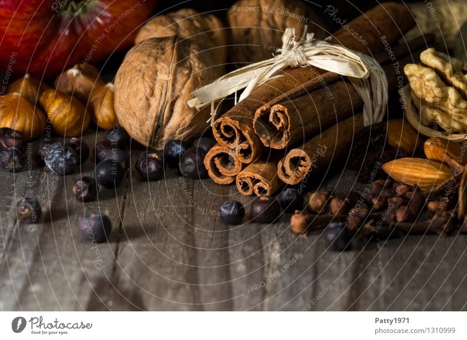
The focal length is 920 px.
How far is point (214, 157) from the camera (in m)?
0.306
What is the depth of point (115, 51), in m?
0.382
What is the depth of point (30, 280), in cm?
27.1
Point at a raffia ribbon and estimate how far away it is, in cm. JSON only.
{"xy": [303, 57], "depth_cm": 31.7}
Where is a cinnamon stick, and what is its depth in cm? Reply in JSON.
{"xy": [318, 103], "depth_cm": 30.4}
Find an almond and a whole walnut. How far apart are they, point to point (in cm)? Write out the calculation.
Almond: pixel (418, 172), depth ≈ 29.5 cm
Whole walnut: pixel (163, 90), depth ≈ 31.8 cm
Offset in the image plane ≈ 8.8 cm
Depth offset = 31.8 − 29.5 = 2.3 cm
Distance = √(offset in the image plane² + depth offset²) = √(8.8² + 2.3²) = 9.1 cm
